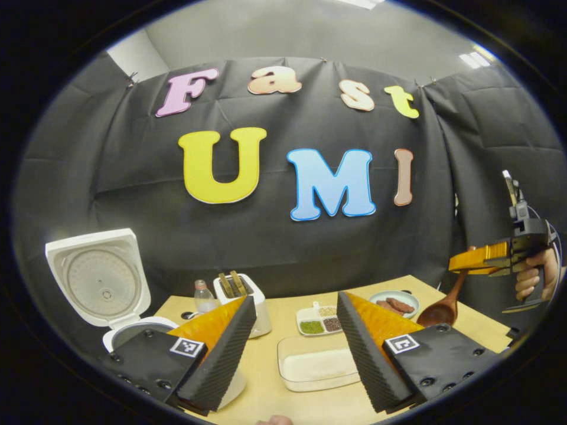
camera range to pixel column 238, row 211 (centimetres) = 71.0
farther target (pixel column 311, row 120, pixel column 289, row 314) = pixel column 311, row 120
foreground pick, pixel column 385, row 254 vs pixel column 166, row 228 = pixel column 166, row 228
